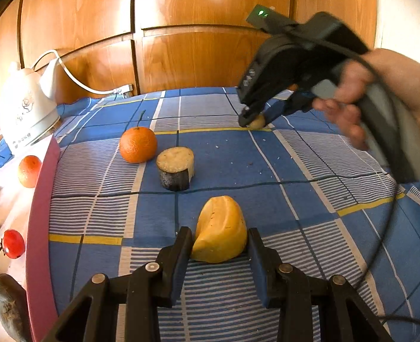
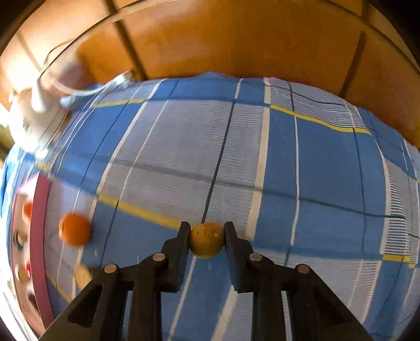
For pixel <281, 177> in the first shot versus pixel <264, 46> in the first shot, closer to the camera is pixel <264, 46> in the first shot.
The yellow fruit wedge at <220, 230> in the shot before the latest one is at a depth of 0.097 m.
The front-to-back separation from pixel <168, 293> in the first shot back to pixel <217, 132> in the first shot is 0.181 m.
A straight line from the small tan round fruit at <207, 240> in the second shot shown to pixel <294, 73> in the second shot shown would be 0.269 m long.
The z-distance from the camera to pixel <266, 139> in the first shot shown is 0.227 m.
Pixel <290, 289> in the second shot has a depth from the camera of 0.061 m.
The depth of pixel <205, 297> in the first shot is 0.087 m.
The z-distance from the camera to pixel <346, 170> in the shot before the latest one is 0.185 m.
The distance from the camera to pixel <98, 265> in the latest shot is 0.130 m.
